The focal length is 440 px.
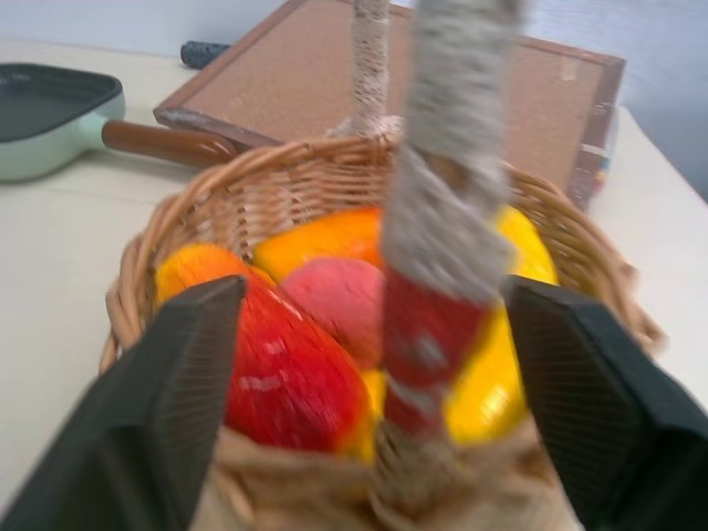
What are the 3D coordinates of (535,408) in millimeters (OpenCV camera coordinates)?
(36, 28, 83)

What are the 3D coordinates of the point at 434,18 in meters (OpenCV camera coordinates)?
(0.016, -0.045, 0.079)

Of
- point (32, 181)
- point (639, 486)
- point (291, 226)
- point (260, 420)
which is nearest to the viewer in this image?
point (639, 486)

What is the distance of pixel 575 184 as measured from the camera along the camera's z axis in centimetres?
33.7

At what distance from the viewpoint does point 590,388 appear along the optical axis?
6.7 centimetres

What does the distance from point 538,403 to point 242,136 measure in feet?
1.066

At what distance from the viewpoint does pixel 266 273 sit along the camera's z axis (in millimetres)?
199

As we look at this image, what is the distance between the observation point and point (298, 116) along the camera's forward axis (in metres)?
0.380

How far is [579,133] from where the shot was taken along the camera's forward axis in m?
0.377

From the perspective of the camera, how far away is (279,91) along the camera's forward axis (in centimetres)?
40.1

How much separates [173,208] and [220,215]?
29 mm

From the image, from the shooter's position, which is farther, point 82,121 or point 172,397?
point 82,121

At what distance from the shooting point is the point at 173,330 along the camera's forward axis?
0.233ft

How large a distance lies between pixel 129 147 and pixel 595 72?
1.478ft

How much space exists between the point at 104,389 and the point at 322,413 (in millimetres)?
84

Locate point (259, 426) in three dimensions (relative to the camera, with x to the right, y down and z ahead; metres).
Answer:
(-0.027, 0.050, 0.135)

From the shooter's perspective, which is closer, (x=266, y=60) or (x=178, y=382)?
(x=178, y=382)

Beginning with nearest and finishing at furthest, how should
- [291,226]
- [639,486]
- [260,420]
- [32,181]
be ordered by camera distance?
[639,486], [260,420], [291,226], [32,181]

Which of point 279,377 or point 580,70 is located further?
point 580,70

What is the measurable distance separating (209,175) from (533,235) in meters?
0.157

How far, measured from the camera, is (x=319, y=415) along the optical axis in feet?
0.442

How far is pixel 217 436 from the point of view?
83mm

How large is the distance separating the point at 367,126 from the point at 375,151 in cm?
1.5
